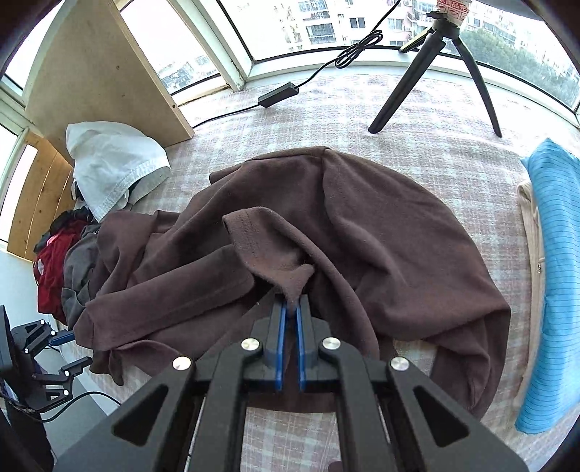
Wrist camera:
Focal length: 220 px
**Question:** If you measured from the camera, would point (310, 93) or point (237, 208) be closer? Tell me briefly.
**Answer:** Point (237, 208), I think.

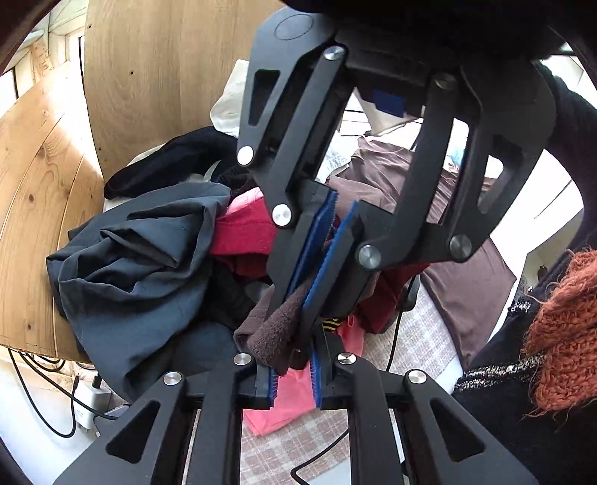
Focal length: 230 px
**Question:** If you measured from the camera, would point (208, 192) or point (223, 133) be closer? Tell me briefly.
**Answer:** Point (208, 192), I think.

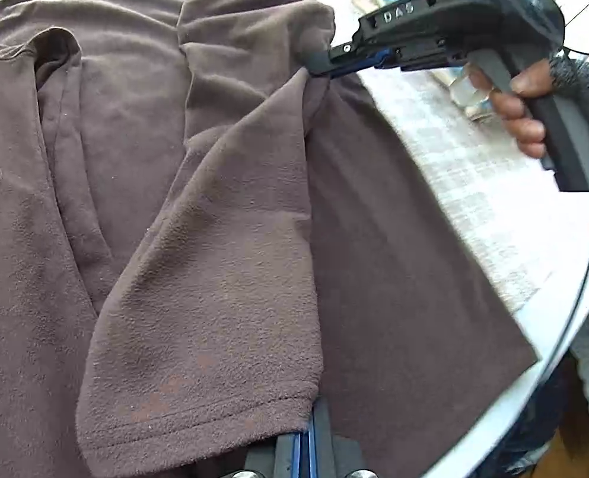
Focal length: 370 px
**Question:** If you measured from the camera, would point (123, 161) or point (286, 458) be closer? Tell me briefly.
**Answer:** Point (286, 458), I think.

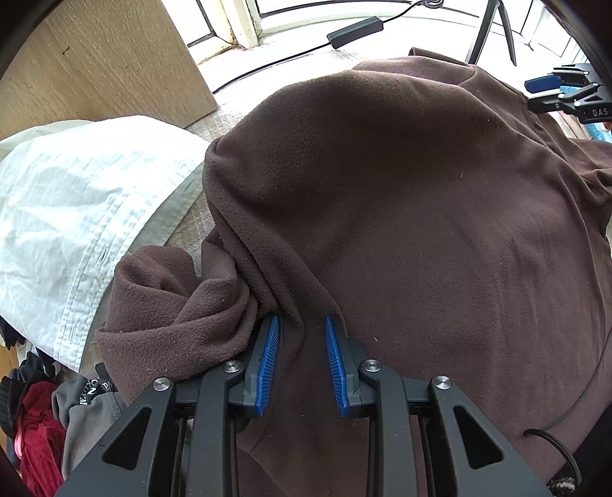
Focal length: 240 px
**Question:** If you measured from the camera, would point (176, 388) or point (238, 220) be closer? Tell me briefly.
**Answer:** Point (176, 388), I think.

